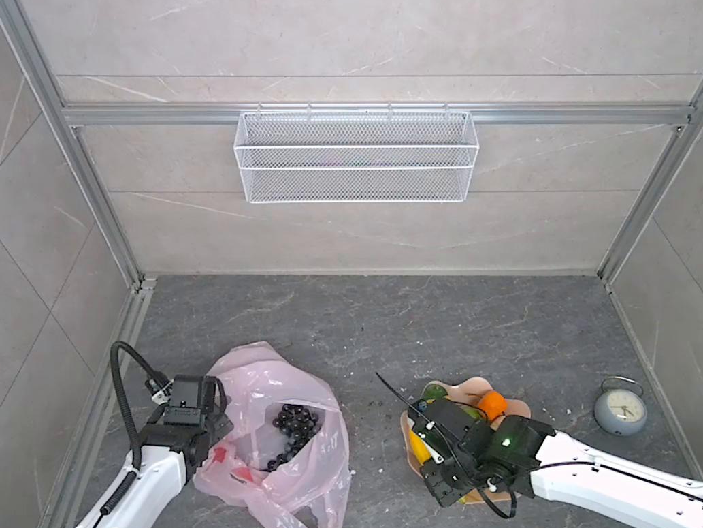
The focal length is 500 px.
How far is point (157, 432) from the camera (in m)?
0.625
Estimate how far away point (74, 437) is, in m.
1.011
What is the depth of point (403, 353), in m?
1.082
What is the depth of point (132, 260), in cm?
121.2
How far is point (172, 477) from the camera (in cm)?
57.5
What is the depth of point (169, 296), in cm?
119.2
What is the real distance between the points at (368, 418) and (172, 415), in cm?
41.8
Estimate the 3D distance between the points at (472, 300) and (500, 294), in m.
0.071
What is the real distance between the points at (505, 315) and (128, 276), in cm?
92.0
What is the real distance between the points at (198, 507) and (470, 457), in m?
0.521
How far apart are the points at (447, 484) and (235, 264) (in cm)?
78.0
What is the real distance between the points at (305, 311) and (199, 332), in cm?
24.3
